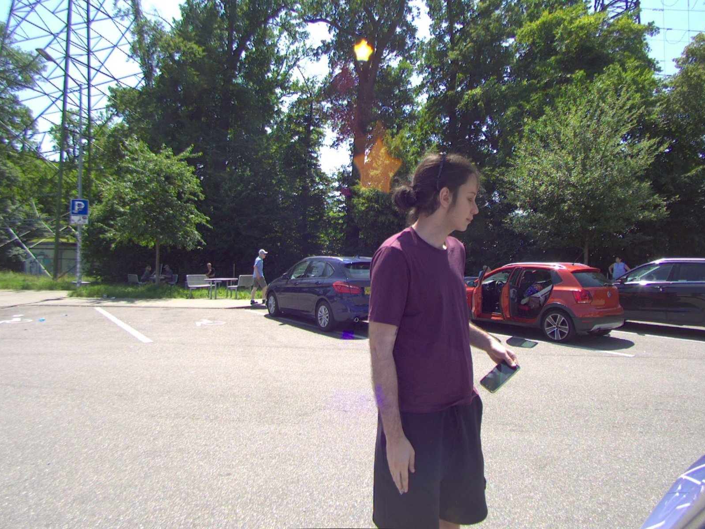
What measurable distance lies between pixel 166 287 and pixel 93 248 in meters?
15.1

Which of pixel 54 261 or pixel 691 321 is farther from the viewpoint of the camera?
pixel 54 261

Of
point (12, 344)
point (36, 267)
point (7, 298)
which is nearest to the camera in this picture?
point (12, 344)

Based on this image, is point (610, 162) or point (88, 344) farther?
point (610, 162)

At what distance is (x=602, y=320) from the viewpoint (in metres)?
7.94

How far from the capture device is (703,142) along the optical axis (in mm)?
20939

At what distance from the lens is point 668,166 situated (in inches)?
902

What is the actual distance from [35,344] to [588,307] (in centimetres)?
977

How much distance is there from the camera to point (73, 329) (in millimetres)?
9082

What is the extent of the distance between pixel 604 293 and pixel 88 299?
1583 centimetres

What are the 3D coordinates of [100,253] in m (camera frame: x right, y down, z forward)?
(-17.62, -0.75, 30.20)

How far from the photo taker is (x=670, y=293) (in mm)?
9380

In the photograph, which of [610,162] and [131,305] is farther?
[610,162]

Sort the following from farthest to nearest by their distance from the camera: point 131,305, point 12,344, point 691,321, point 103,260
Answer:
point 103,260 → point 131,305 → point 691,321 → point 12,344

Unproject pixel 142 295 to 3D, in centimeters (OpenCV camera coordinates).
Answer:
(-790, 110, 1631)

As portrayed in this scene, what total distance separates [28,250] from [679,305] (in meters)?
45.3

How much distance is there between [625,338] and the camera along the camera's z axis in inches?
338

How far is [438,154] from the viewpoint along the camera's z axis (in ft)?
5.10

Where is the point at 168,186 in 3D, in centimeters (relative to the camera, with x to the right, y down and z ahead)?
(-757, -310, 1775)

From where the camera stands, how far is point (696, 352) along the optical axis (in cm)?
733

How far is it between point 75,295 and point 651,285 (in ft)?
60.0

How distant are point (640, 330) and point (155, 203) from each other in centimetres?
1687

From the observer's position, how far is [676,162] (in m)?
22.9
